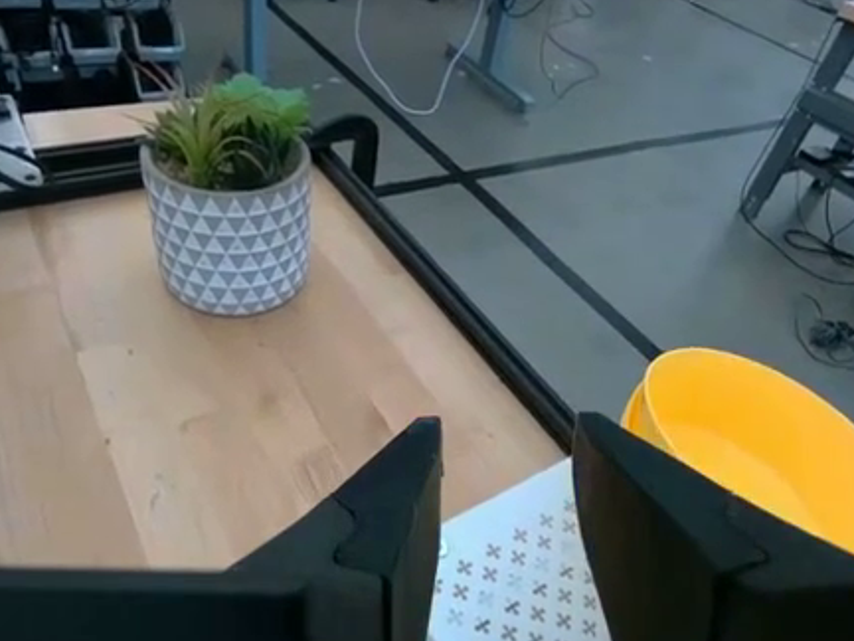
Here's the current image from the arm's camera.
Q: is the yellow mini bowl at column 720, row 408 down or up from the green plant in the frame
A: down
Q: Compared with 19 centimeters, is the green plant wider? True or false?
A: false
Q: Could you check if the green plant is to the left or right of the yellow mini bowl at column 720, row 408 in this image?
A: left
